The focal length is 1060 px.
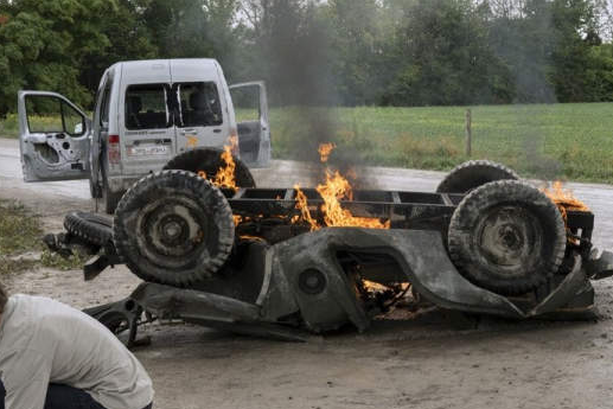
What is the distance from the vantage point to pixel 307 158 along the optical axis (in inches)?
421

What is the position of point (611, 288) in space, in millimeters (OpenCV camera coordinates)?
(2617, 726, 8918)

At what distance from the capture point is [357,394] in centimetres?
624

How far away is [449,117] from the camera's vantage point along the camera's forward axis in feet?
73.3

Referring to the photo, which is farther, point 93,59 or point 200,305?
point 93,59

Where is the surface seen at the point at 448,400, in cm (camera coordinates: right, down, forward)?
(81, 112, 601)

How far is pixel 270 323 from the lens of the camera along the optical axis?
748 cm

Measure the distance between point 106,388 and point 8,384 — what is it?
44 cm

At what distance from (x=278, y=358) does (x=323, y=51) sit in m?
4.82

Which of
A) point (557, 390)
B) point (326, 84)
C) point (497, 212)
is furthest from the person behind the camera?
point (326, 84)

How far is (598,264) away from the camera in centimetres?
756

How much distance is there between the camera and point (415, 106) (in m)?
16.1

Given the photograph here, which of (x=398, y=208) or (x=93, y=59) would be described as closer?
(x=398, y=208)

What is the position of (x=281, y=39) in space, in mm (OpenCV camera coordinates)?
(-247, -1715, 11188)

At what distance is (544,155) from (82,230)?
658 inches

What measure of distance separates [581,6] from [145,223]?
794cm

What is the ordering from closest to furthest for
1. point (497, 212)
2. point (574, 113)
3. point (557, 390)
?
1. point (557, 390)
2. point (497, 212)
3. point (574, 113)

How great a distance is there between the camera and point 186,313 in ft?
23.9

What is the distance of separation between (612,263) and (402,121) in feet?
41.6

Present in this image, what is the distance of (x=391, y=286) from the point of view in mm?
7938

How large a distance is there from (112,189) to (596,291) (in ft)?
24.5

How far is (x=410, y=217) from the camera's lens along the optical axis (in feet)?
24.5
